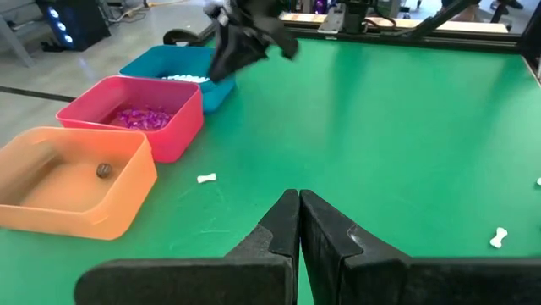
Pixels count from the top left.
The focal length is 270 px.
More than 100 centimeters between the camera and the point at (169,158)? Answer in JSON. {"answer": false}
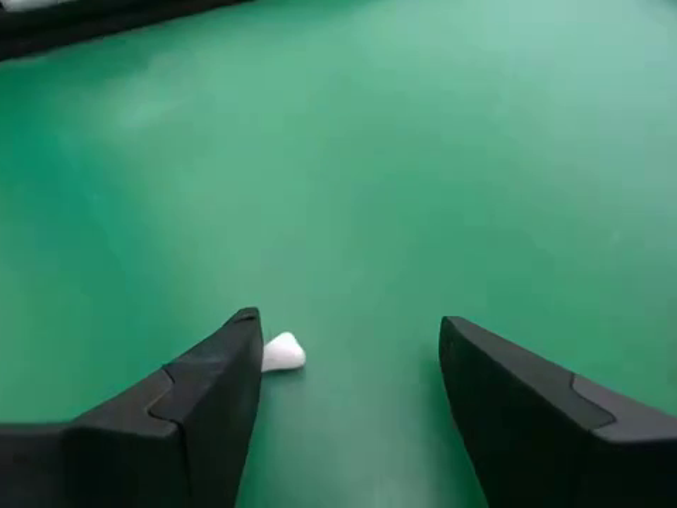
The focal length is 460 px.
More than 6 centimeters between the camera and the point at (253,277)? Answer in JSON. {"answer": true}
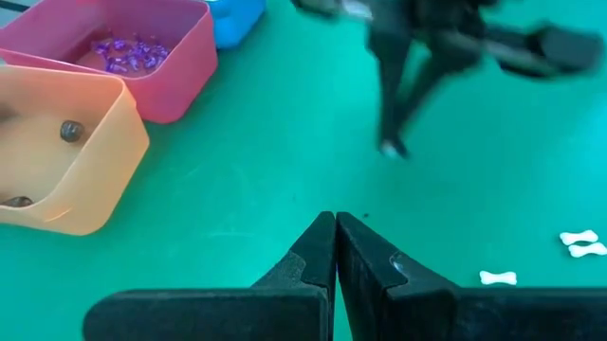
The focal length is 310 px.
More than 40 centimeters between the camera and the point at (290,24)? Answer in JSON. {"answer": true}
